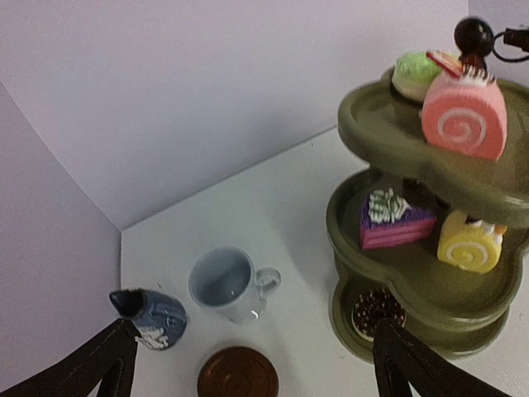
Measure the gap from the fingertips to the brown coaster near (237, 371).
a. 289 millimeters b. 71 millimeters c. 144 millimeters
a. 289 millimeters
Measure the gap from the fingertips to the green tiered stand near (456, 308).
a. 105 millimeters b. 329 millimeters c. 185 millimeters d. 59 millimeters
c. 185 millimeters
